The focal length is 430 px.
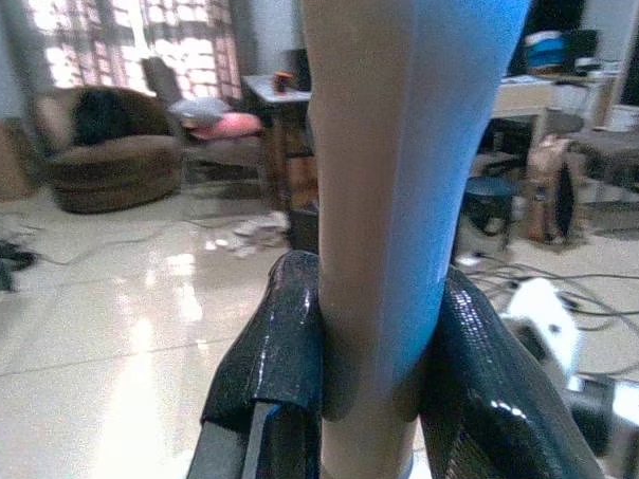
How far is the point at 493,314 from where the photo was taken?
0.241ft

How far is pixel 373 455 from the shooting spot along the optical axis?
8.5 cm

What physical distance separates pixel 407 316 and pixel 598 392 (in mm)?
265

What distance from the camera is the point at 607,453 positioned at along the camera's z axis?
256 millimetres

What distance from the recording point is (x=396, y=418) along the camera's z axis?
0.079 m

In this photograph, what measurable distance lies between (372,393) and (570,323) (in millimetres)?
246

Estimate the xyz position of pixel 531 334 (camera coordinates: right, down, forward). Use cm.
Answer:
(12.6, 5.7, 25.5)

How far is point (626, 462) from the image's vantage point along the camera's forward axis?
25.1cm

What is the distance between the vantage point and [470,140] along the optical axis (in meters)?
0.061

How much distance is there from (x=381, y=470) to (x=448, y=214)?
0.059 metres

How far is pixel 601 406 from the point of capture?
0.840 feet

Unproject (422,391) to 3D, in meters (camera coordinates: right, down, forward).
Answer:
(0.019, 0.028, 0.079)

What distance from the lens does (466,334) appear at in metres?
0.069

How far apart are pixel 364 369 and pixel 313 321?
0.011 m

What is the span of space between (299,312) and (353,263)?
15 millimetres

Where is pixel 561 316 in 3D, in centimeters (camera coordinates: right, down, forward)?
(15.1, 4.8, 26.7)

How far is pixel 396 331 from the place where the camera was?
65 millimetres
